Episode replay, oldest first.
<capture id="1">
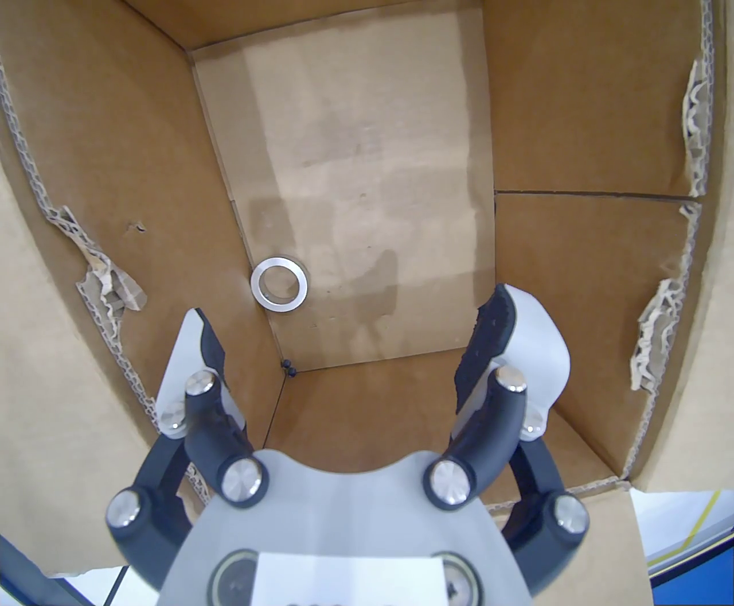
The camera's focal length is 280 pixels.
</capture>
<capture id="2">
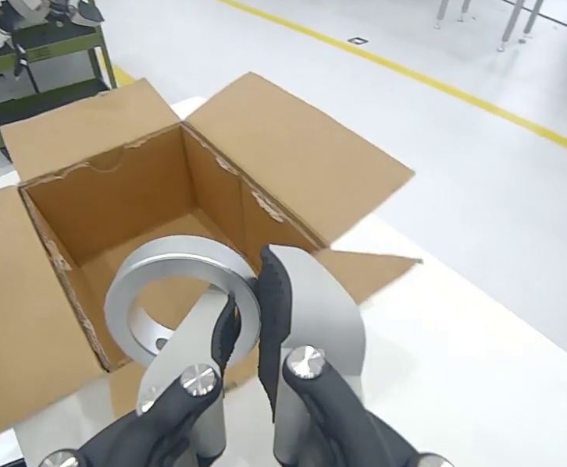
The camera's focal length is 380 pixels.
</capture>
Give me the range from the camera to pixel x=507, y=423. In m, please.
0.406m

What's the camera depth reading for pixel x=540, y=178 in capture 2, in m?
1.756m

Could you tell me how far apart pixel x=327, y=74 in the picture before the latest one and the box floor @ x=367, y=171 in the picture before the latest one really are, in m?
0.074m

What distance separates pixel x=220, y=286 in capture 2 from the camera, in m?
0.123m

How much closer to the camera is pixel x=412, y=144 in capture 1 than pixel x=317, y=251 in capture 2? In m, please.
0.169m

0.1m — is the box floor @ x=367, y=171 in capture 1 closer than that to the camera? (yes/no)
no

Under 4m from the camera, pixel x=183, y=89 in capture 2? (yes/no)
yes

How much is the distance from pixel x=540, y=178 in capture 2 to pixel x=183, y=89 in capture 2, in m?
1.953m

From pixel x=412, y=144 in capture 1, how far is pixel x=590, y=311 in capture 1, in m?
0.170m

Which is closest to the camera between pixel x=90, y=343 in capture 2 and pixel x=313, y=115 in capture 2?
pixel x=90, y=343 in capture 2

